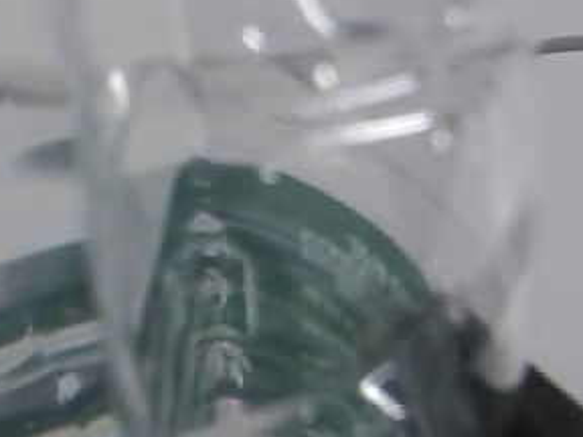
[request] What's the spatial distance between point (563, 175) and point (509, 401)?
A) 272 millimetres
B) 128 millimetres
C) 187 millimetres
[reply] A
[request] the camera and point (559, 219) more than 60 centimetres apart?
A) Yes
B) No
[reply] B
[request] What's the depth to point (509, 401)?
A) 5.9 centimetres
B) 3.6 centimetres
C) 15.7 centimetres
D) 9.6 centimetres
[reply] D
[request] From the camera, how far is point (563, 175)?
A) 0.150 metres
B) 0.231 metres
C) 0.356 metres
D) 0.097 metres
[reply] C
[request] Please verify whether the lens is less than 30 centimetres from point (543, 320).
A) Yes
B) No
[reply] B
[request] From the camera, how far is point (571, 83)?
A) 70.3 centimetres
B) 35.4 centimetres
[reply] B
